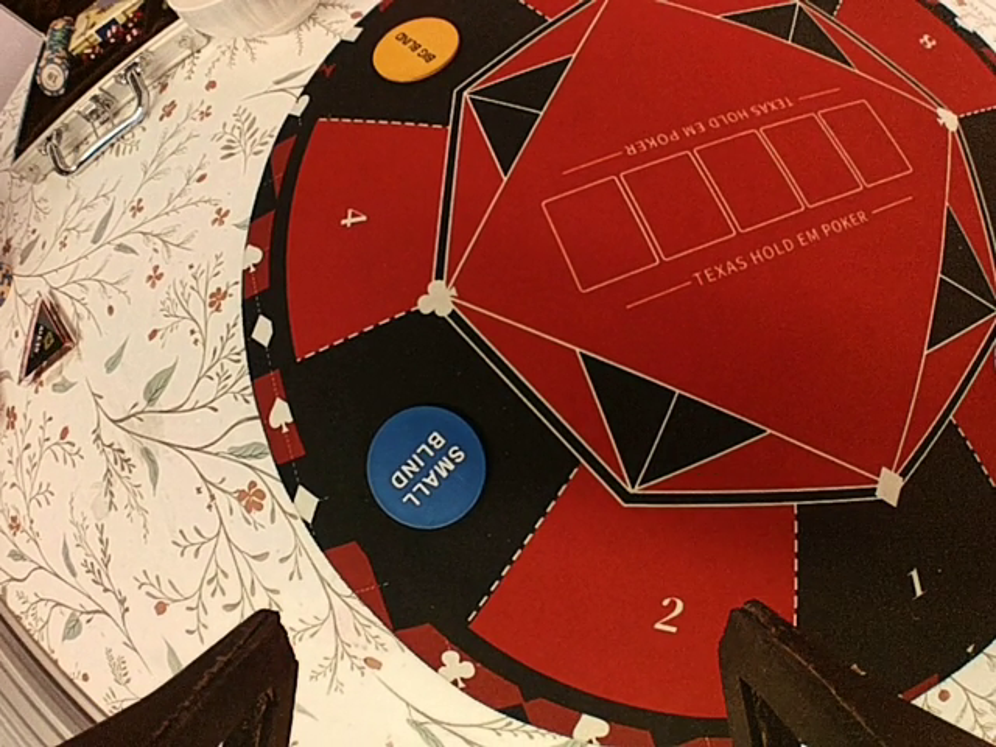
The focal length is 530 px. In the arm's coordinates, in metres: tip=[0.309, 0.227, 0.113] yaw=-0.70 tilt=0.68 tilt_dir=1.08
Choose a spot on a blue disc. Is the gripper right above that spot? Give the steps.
Blue disc: pixel (427, 467)
Going straight down, the gripper lands at: (551, 565)
Offset right in the image ≈ -0.047 m
Offset up in the image ≈ 0.039 m
Image right, in the arm's axes = (cos(yaw), sin(yaw)) = (cos(-0.70), sin(-0.70)) = (0.765, -0.644)
Image up, in the arm's axes = (-sin(yaw), cos(yaw)) = (0.644, 0.765)
Move = offset right × image right + offset up × image up = -0.047 × (0.765, -0.644) + 0.039 × (0.644, 0.765) = (-0.011, 0.060) m
Target = tip + move = (0.309, 0.227) + (-0.011, 0.060) = (0.298, 0.287) m
Distance to move = √((-0.011)² + 0.060²) = 0.061 m
Lined up (within 0.02 m)? 0.061 ≥ 0.02, so no
